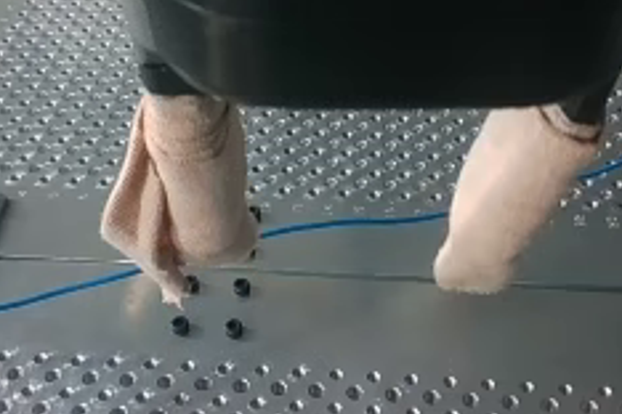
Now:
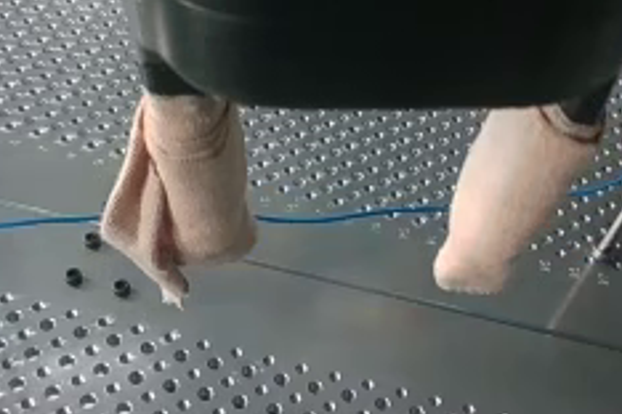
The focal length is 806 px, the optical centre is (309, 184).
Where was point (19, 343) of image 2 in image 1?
[140, 408]
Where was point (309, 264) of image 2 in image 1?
[425, 267]
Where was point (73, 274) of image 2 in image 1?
[179, 323]
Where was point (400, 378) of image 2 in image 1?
[558, 373]
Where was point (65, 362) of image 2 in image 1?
out of view
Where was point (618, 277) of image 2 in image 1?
out of view
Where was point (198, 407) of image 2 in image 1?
out of view
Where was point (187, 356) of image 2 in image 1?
[323, 390]
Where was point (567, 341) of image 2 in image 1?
out of view
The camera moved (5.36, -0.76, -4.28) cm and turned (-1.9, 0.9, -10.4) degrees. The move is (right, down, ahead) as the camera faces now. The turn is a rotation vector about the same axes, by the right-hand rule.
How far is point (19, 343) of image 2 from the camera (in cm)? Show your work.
Match in image 1: (140, 408)
Lens distortion: small
Corrected for the turn = (140, 408) rotated by (1.9, -0.9, 10.4) degrees = (93, 345)
Shift in x = 93 - 19 = 74 px
Pixels from centre = 93 - 309 = -216 px
Depth = (focal length * move right - pixels from centre * move ahead) / shift = (806 * 5.36 - (-216) * (-4.28)) / 74 = (4320.16 - 924.48) / 74 = 3395.68 / 74 = 45.9 cm
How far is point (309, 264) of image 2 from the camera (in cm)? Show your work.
Match in image 1: (425, 267)
Lens distortion: small
Corrected for the turn = (425, 267) rotated by (1.9, -0.9, 10.4) degrees = (397, 258)
Shift in x = 397 - 309 = 88 px
Pixels from centre = 397 - 309 = 88 px
Depth = (focal length * move right - pixels from centre * move ahead) / shift = (806 * 5.36 - 88 * (-4.28)) / 88 = (4320.16 - (-376.64)) / 88 = 4696.8 / 88 = 53.4 cm
